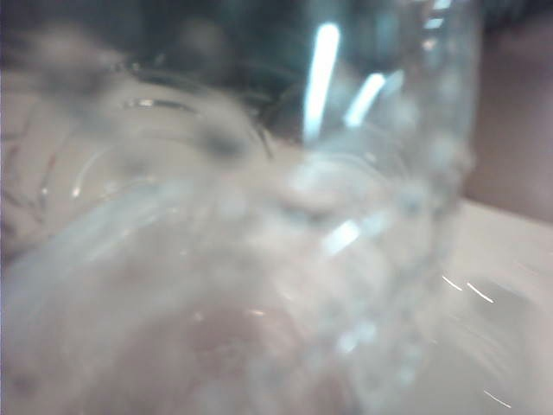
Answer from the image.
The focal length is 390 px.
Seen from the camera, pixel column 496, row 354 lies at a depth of 9.1 inches.
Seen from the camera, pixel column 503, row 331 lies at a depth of 9.6 inches.
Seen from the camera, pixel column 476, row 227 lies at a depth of 13.0 inches.
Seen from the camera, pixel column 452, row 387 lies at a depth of 8.3 inches.
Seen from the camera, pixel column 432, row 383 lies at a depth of 8.4 inches.
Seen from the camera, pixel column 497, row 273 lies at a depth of 11.3 inches.
